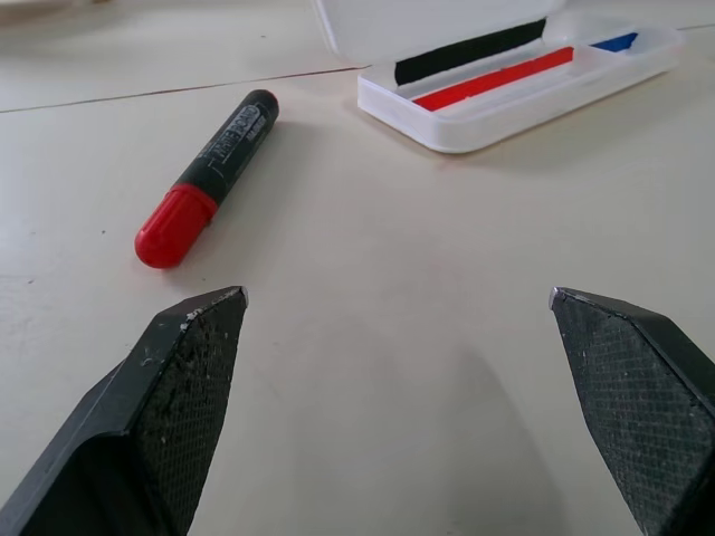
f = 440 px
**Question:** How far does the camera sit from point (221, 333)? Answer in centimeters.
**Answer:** Approximately 8.6 cm.

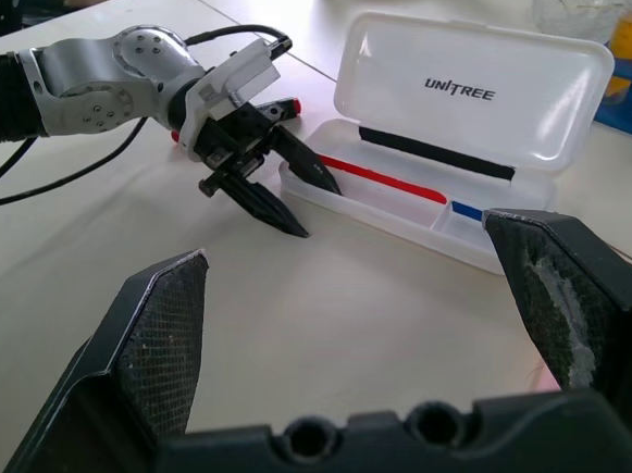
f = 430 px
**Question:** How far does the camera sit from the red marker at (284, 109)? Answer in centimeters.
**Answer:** Approximately 39.8 cm.

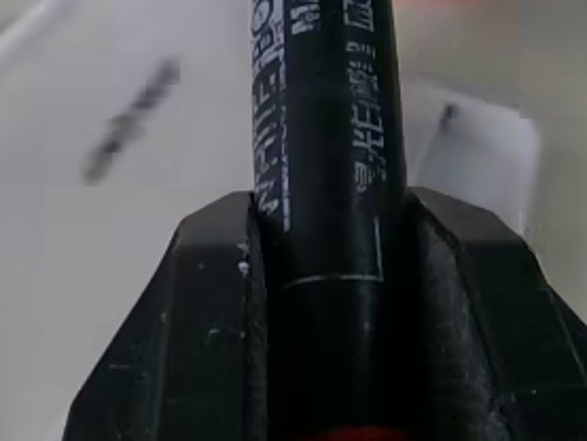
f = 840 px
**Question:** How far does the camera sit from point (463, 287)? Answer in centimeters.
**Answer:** Approximately 7.3 cm.

